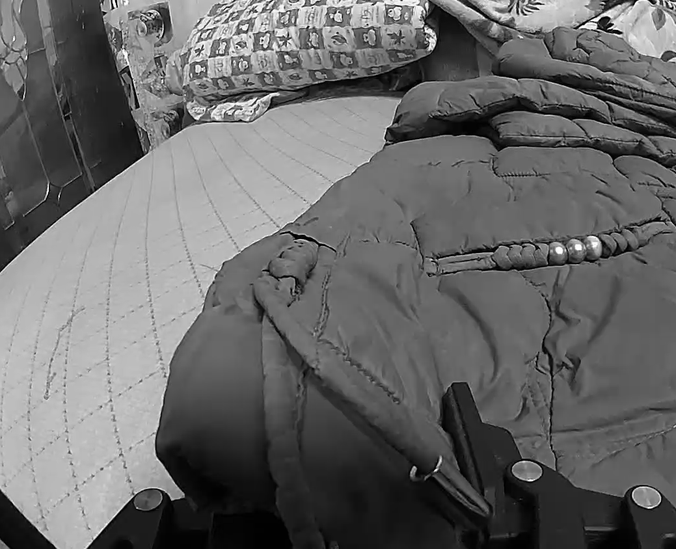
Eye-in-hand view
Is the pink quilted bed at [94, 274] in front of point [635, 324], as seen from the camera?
no
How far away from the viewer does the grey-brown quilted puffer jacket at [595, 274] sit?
5.6 inches
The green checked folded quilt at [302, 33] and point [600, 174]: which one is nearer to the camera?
point [600, 174]
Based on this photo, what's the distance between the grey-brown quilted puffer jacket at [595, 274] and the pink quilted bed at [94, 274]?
13.9 inches
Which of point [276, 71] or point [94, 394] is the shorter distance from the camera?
point [94, 394]
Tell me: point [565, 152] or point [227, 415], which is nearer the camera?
point [227, 415]
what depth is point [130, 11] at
30.0 inches
